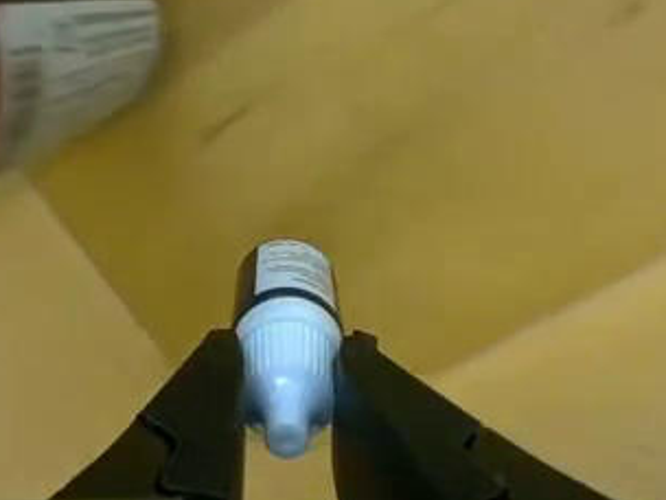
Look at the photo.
distance camera the small white-capped bottle seen at <283, 336>
Give it in centimetres. A rough figure will do. Don't use digits.
Answer: Ten centimetres.
